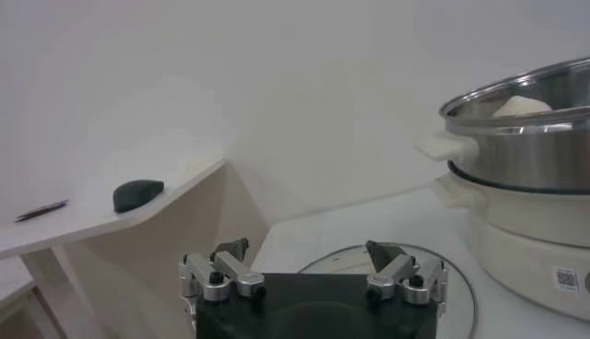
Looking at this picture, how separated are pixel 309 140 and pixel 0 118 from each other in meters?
0.89

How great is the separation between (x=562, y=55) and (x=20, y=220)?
140.6 centimetres

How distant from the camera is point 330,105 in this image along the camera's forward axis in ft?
2.27

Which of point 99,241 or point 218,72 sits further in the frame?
point 99,241

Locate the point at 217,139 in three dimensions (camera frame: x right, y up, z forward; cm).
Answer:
(-20.1, 7.9, 76.7)

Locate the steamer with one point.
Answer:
(530, 188)

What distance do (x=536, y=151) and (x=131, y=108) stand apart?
32.89 inches

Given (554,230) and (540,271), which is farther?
(540,271)

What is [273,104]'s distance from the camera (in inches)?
28.15

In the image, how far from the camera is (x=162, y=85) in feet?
2.45

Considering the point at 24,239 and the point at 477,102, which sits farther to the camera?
the point at 24,239

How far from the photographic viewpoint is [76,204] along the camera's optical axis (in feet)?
2.74

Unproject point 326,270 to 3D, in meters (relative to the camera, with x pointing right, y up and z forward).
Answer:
(0.052, -0.170, 0.516)

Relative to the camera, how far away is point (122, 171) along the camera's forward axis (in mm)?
846

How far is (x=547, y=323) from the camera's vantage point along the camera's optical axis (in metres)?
0.32

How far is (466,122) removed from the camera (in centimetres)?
32.9

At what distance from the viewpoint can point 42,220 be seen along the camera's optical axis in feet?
2.49

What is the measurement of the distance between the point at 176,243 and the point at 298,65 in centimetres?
61.2
